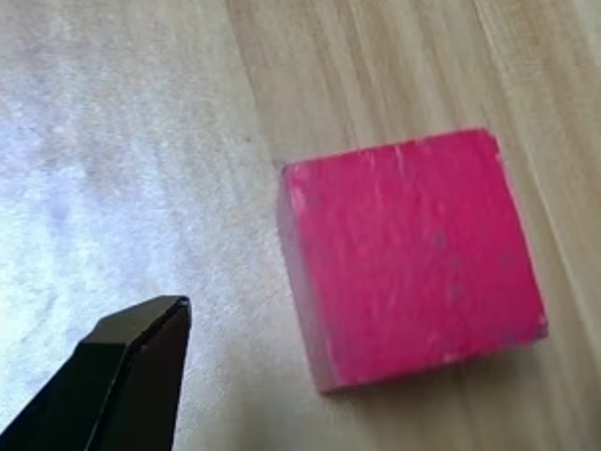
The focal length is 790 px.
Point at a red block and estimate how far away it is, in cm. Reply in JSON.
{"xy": [404, 244], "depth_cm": 13.6}
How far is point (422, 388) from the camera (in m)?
0.173
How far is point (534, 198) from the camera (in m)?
0.184
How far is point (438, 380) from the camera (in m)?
0.174
